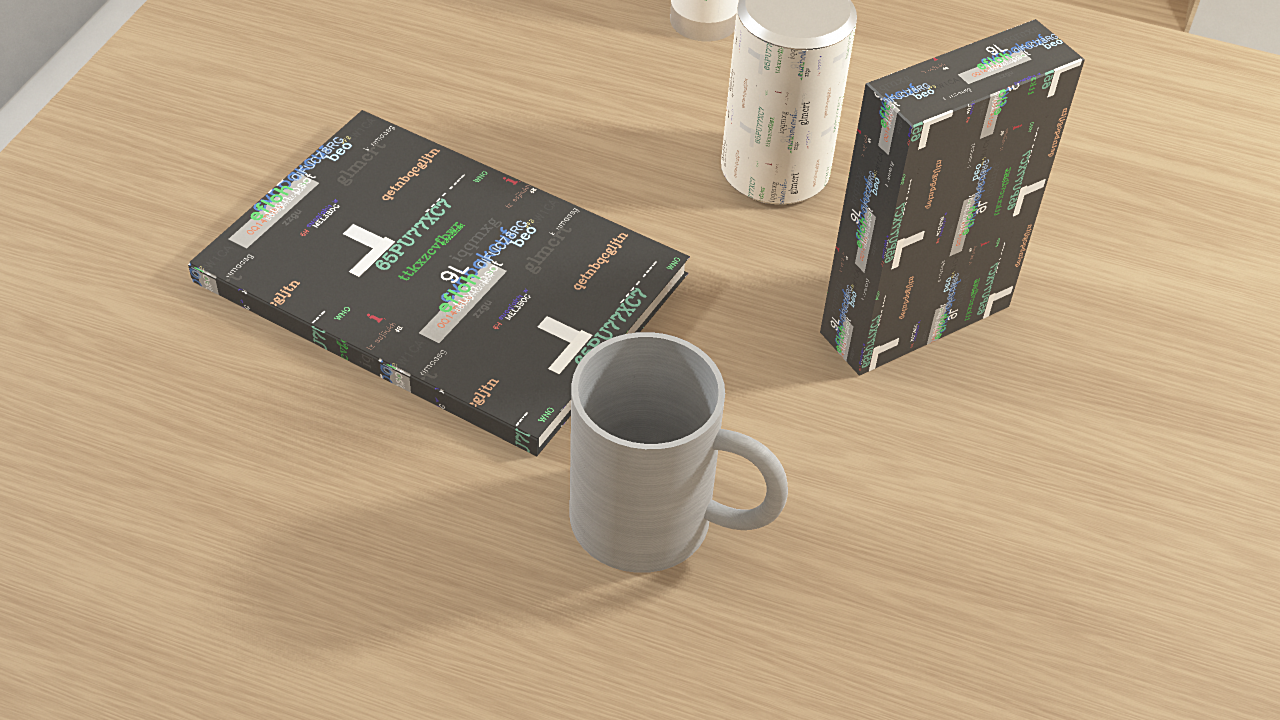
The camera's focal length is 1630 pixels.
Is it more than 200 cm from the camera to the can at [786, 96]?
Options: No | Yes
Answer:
No
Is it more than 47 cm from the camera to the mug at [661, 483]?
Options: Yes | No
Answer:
Yes
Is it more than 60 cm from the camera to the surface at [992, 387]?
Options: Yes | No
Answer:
Yes
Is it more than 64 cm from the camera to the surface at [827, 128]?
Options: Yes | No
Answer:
Yes
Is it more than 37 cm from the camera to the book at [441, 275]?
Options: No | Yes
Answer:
Yes
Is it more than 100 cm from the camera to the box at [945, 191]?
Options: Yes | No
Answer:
No
